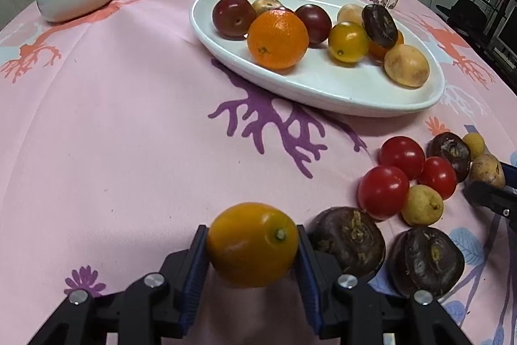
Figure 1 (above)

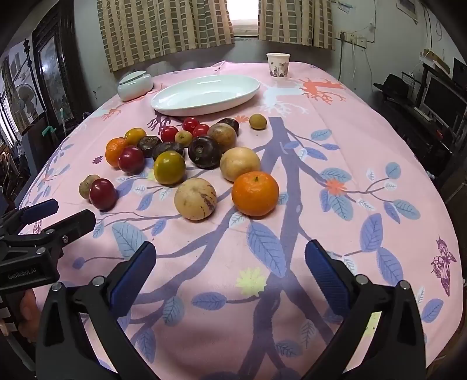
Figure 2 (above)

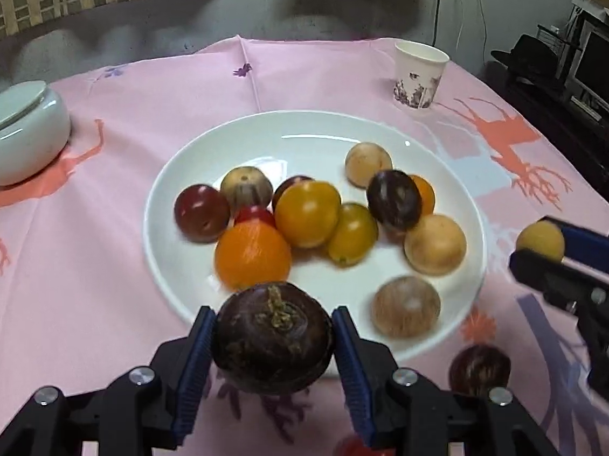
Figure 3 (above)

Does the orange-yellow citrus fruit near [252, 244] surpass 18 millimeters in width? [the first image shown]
Yes.
